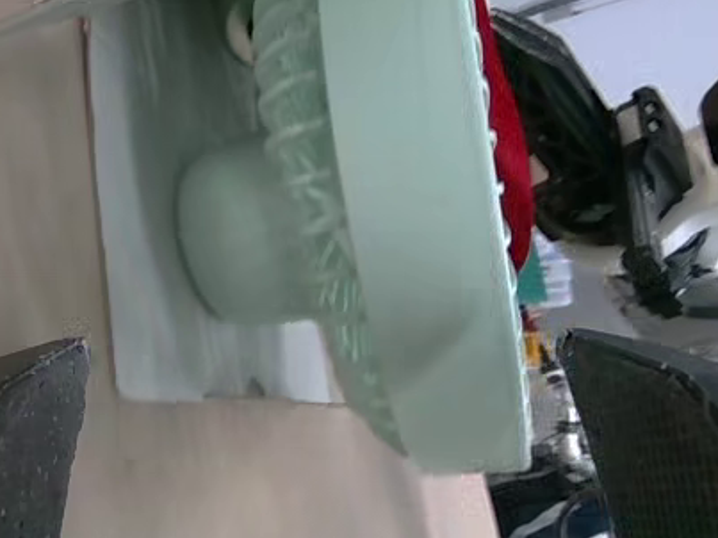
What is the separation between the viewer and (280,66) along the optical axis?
13.0cm

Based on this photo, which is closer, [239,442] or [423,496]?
[239,442]

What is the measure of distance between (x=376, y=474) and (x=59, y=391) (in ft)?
0.786

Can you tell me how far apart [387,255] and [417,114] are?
0.078 ft

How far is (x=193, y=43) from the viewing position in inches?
8.00

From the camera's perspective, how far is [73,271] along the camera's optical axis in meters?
0.128

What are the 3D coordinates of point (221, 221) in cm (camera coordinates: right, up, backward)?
(-3.4, 1.2, -17.1)

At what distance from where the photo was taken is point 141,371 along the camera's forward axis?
5.65 inches

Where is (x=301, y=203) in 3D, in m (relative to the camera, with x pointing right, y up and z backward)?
(-0.011, 0.012, -0.132)

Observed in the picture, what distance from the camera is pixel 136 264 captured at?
149 mm

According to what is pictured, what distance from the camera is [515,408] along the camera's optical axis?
13.1 cm

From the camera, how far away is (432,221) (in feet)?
0.394

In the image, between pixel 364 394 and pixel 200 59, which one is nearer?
pixel 364 394

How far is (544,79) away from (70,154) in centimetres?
17.1

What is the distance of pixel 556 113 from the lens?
0.258m

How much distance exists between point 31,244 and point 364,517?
19.9 cm

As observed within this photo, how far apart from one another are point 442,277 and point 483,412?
0.029 m

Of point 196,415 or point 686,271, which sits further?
point 686,271

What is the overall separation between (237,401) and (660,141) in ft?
0.580

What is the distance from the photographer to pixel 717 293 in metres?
0.308

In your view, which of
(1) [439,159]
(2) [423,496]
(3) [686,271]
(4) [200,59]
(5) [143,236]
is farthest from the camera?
(2) [423,496]

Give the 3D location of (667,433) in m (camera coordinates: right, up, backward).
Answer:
(0.033, -0.018, -0.078)

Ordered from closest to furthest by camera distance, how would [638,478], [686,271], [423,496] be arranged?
1. [638,478]
2. [686,271]
3. [423,496]
